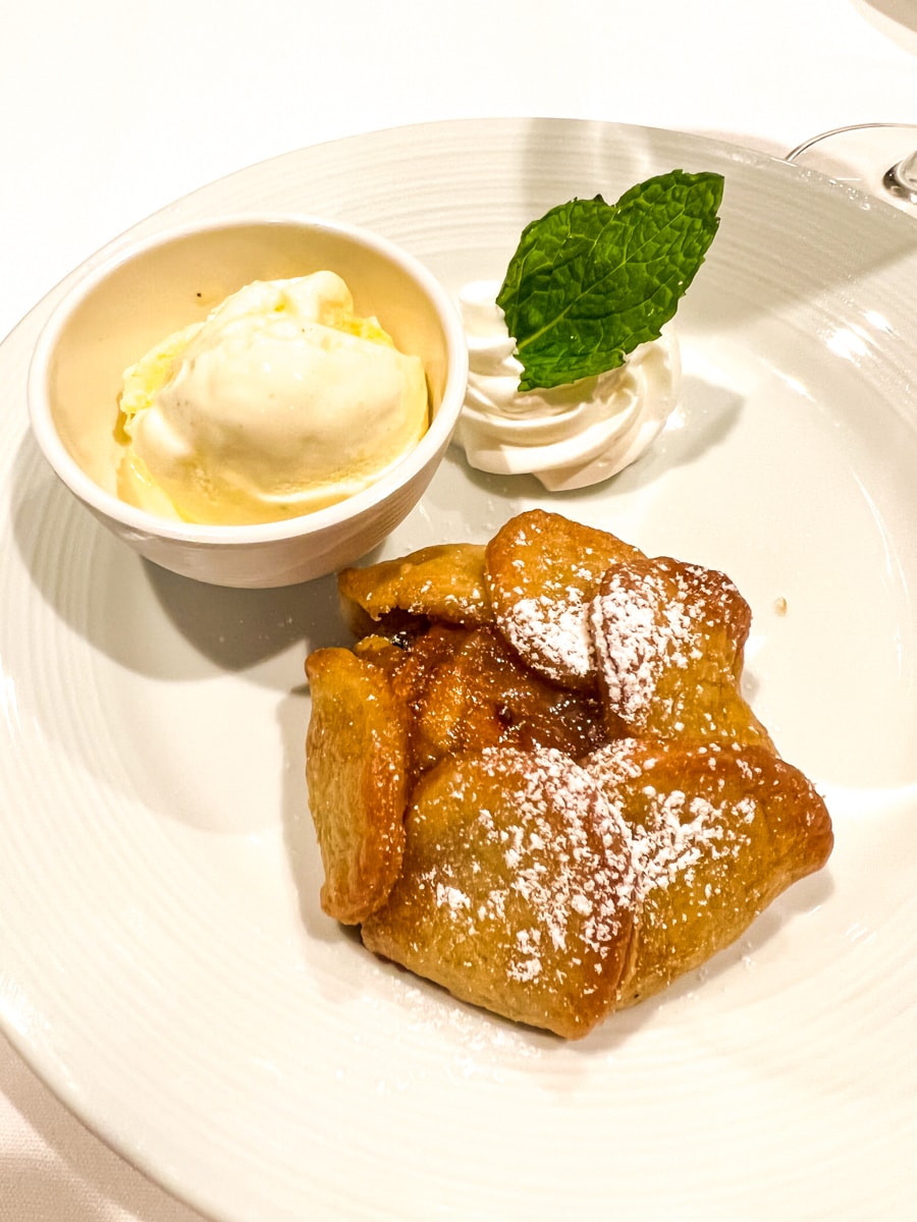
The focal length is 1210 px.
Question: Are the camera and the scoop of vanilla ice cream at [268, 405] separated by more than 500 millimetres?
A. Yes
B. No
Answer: B

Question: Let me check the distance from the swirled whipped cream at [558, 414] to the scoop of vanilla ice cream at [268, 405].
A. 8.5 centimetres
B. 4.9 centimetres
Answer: A

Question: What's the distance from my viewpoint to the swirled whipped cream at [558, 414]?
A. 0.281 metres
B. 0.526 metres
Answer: A

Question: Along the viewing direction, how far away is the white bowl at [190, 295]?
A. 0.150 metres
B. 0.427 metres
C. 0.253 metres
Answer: C

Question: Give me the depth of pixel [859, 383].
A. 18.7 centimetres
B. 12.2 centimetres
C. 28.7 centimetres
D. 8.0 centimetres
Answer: C

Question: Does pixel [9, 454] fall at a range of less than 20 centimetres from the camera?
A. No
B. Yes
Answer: A

